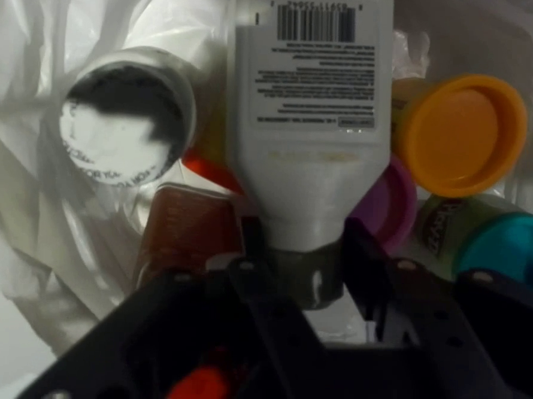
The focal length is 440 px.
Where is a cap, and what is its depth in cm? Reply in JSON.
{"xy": [516, 245], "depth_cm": 20.6}
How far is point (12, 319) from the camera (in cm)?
26.1
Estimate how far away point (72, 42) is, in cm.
18.4
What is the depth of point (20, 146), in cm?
17.1
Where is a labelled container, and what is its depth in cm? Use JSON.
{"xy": [460, 118], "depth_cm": 18.2}
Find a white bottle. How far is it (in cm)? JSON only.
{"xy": [311, 23], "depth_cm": 13.4}
